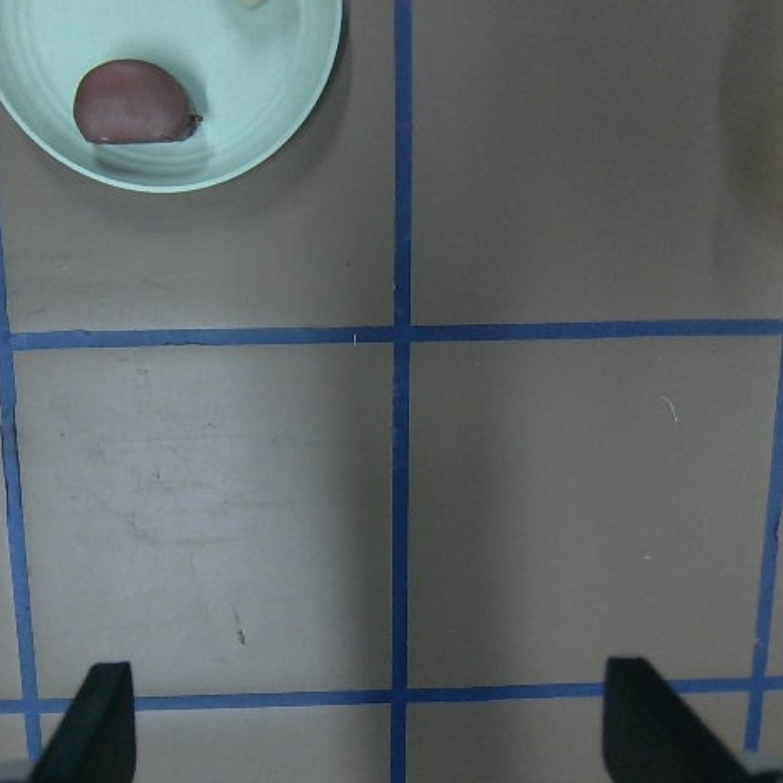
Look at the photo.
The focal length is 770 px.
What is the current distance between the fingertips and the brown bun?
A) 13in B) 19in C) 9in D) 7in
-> A
